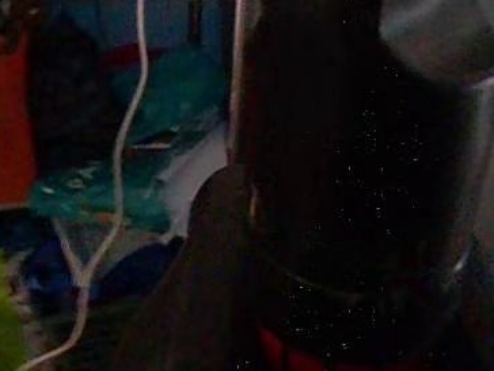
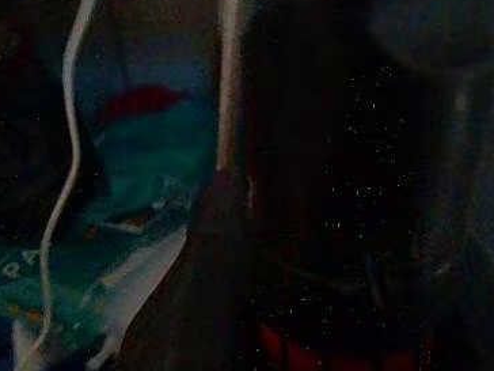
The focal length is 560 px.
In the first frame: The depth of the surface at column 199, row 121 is eighty-nine centimetres.
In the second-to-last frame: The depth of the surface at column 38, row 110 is seventy-six centimetres.
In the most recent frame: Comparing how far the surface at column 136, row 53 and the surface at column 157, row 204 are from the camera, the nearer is the surface at column 157, row 204.
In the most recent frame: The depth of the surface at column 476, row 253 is six centimetres.
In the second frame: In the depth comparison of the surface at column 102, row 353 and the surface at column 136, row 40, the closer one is the surface at column 102, row 353.
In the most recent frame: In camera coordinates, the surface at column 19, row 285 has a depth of sixty-four centimetres.
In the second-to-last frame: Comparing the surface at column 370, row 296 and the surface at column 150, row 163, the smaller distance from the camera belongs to the surface at column 370, row 296.
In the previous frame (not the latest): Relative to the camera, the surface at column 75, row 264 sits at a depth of eighty-seven centimetres.
